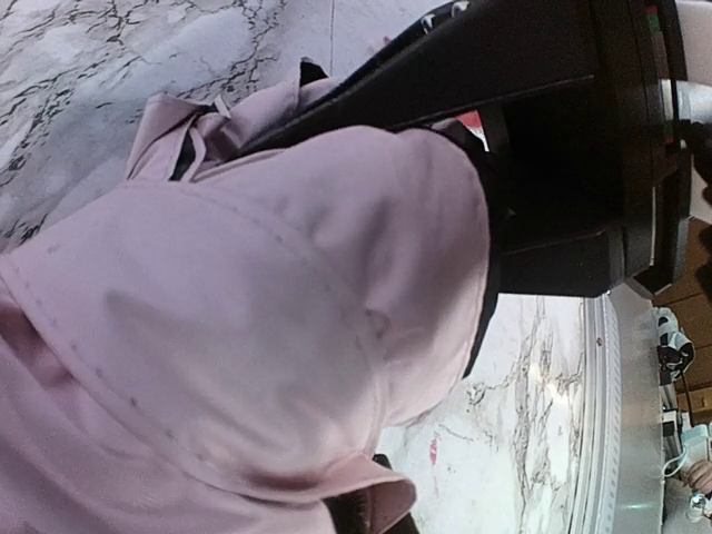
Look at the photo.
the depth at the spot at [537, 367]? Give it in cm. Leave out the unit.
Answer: 19.0
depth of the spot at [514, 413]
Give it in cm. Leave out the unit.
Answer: 16.2
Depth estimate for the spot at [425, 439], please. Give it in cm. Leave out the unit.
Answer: 12.1
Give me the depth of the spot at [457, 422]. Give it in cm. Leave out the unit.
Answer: 13.3
